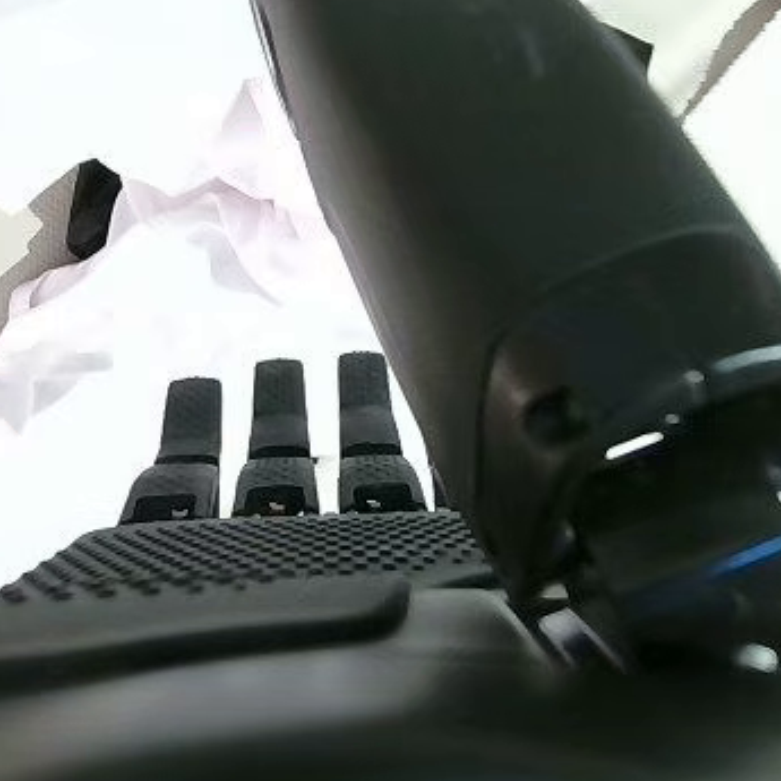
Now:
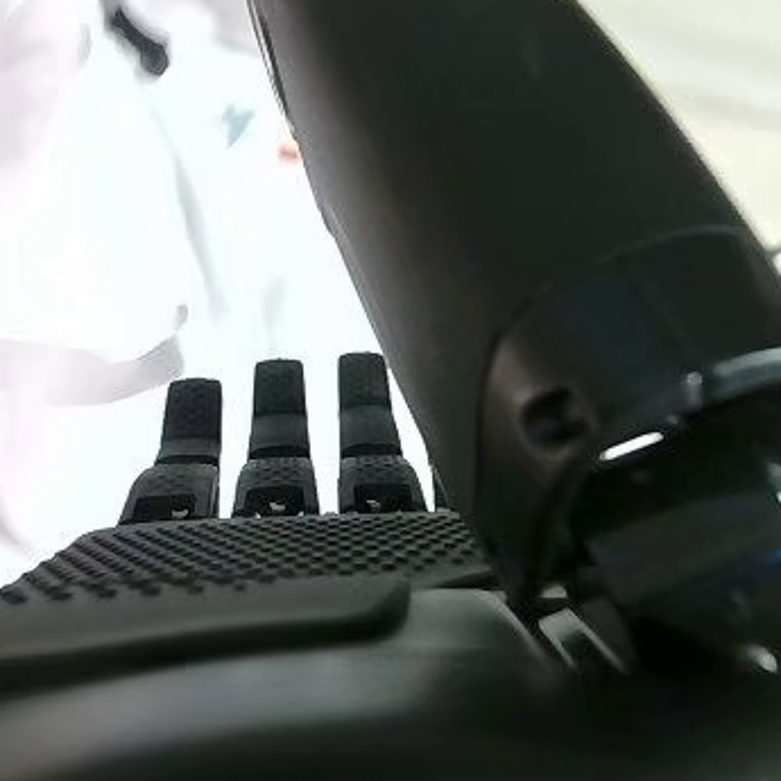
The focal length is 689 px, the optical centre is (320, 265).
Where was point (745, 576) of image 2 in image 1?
on the gripper
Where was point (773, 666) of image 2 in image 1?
on the gripper
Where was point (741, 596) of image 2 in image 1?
on the gripper
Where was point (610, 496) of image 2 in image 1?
on the gripper
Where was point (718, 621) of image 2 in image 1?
on the gripper
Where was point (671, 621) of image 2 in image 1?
on the gripper
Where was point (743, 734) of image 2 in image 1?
on the gripper
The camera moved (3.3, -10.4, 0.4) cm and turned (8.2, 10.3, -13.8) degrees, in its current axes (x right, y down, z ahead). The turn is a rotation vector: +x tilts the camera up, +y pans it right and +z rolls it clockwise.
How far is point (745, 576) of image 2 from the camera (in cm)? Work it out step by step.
Same point in image 1: it moves with the camera, so can't triangulate
Estimated depth ≈ 5.0 cm
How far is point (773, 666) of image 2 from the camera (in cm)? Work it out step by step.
Same point in image 1: it moves with the camera, so can't triangulate
Estimated depth ≈ 4.6 cm
